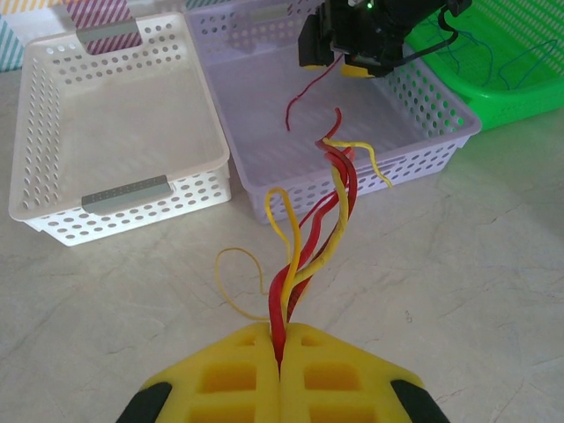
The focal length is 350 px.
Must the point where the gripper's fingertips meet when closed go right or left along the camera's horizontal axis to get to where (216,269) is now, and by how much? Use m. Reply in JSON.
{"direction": "left", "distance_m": 0.065}

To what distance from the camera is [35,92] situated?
1.382 ft

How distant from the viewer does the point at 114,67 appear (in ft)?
1.658

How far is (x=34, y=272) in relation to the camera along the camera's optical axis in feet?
1.209

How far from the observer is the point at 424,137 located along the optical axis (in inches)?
17.31

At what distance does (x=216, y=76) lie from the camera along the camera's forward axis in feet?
1.730

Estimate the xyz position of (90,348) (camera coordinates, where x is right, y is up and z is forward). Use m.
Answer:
(-0.178, -0.129, 0.326)

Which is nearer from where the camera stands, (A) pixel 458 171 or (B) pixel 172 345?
(B) pixel 172 345

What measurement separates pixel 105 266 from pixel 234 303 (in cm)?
14.8

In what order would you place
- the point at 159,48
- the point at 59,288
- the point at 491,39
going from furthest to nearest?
the point at 491,39
the point at 159,48
the point at 59,288

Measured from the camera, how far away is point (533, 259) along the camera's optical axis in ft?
1.181

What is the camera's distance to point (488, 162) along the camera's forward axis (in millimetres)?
428

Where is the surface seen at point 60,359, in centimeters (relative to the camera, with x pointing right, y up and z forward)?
(-20.4, -13.8, 32.2)

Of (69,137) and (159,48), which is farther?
(159,48)

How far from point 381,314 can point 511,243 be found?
0.169m

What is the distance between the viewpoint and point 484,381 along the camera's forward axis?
0.302 metres

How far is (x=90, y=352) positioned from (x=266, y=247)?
0.198 meters

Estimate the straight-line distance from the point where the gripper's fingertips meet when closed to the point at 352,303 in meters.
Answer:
0.266

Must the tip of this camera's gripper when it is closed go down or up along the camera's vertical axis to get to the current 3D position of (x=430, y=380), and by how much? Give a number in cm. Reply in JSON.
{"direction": "down", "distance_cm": 11.3}

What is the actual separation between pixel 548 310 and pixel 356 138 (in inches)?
10.90

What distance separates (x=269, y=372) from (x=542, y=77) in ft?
2.046

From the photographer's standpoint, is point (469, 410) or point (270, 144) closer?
point (469, 410)

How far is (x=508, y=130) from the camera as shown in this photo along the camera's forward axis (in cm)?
45.5

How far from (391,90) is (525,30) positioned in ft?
0.804

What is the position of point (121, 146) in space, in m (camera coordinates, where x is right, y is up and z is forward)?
(-0.207, 0.087, 0.456)

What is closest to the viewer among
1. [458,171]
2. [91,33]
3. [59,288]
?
[59,288]

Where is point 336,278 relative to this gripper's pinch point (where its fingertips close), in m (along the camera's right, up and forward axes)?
(0.060, -0.033, 0.263)
